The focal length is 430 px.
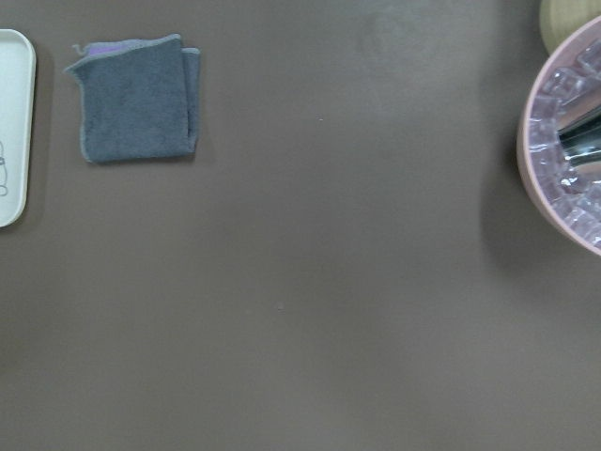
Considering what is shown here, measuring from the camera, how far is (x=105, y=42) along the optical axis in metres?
0.474

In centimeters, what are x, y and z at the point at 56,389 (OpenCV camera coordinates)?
(-26.8, 18.1, 47.3)

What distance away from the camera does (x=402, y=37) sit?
16.92 inches

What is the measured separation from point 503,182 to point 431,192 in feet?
0.220

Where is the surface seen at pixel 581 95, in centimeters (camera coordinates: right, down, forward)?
(22.1, -10.2, 34.1)

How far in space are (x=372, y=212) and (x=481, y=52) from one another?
0.186m

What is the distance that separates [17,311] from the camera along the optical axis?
1.584 ft

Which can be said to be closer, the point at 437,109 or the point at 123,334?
the point at 437,109

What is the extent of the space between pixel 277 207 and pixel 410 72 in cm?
18.7

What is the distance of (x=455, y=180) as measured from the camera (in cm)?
41.9

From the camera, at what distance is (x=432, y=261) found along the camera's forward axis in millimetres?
420

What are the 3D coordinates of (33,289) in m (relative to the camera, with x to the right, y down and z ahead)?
(-0.298, 0.073, 0.481)

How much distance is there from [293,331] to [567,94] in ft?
1.053

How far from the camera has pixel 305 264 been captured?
43.8 centimetres

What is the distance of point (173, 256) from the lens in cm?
45.8

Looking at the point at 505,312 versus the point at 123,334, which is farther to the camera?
the point at 123,334

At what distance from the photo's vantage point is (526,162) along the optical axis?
1.050 ft

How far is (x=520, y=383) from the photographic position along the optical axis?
1.333 feet

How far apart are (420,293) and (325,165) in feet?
0.513

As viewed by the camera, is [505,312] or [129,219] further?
[129,219]

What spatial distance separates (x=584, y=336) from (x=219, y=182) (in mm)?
381
